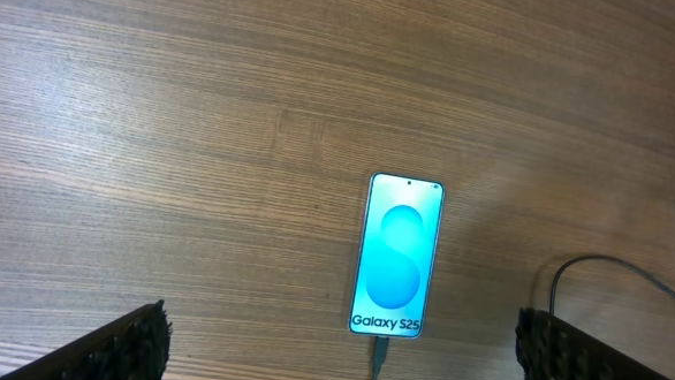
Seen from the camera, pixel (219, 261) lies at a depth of thirty-two centimetres.
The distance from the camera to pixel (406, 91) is thirty-four centimetres.
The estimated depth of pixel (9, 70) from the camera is twenty-nine centimetres.
